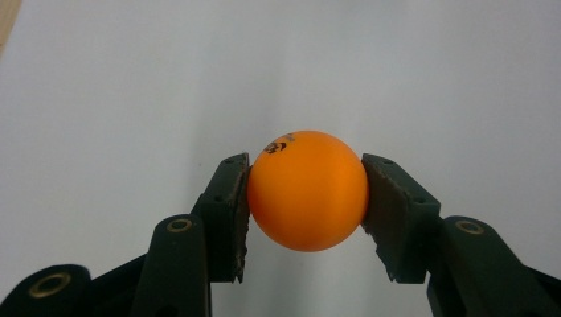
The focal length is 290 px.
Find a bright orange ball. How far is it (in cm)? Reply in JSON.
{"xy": [306, 182], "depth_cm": 7.4}
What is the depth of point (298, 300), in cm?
19.0
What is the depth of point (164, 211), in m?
0.223
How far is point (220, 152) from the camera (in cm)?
22.5
